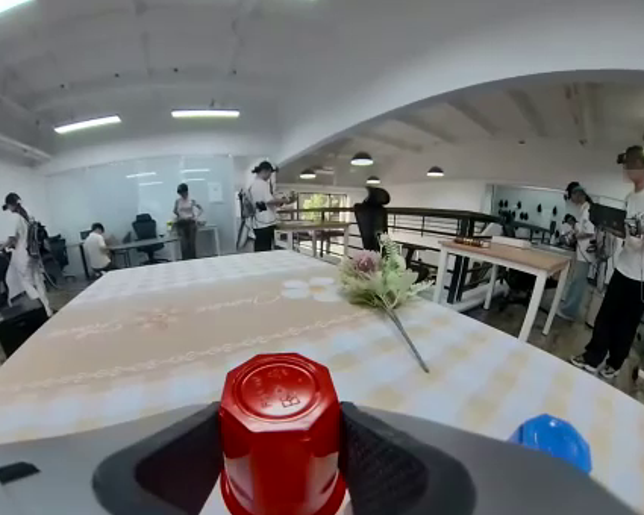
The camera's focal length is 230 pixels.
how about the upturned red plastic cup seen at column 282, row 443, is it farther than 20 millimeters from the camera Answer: yes
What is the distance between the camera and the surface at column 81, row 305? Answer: 361 millimeters
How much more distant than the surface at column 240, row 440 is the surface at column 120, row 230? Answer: 3380 millimeters
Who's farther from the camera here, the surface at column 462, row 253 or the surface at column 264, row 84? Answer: the surface at column 264, row 84
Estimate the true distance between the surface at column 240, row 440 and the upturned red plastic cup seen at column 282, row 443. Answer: 16 millimeters
